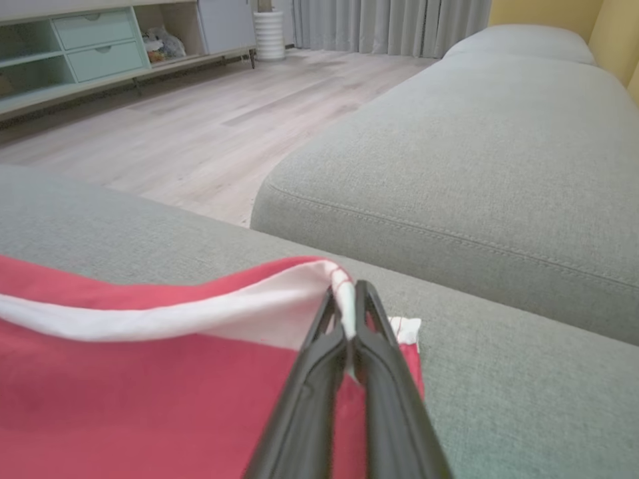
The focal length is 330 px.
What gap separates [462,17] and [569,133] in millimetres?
2996

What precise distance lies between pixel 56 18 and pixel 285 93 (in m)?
1.158

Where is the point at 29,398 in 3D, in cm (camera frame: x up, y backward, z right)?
(-7.5, -15.4, -13.7)

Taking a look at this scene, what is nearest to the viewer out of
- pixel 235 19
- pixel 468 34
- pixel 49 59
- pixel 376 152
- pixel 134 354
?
pixel 134 354

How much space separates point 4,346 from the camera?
168 mm

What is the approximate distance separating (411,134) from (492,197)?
169 mm

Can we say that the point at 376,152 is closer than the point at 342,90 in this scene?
Yes

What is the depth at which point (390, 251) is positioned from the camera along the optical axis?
1.197 feet

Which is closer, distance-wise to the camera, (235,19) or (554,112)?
(554,112)

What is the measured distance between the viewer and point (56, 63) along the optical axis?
1801 millimetres

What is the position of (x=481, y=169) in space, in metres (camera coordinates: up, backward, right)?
(0.084, -0.382, 0.192)

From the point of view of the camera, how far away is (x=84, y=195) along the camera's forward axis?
0.355 metres

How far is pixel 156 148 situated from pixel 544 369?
64.75 inches

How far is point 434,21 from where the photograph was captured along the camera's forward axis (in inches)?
113.78

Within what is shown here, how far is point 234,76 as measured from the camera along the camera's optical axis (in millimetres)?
2618

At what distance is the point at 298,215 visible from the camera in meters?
0.420

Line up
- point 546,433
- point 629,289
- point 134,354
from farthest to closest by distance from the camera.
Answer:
1. point 629,289
2. point 134,354
3. point 546,433

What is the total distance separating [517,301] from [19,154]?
204.7 centimetres

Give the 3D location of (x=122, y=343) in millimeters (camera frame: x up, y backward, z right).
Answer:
(-54, -171, -101)

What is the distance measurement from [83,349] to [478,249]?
0.323 m

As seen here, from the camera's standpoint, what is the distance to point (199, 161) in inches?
53.90

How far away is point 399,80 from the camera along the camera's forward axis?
7.717 ft

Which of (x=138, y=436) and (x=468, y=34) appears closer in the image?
(x=138, y=436)
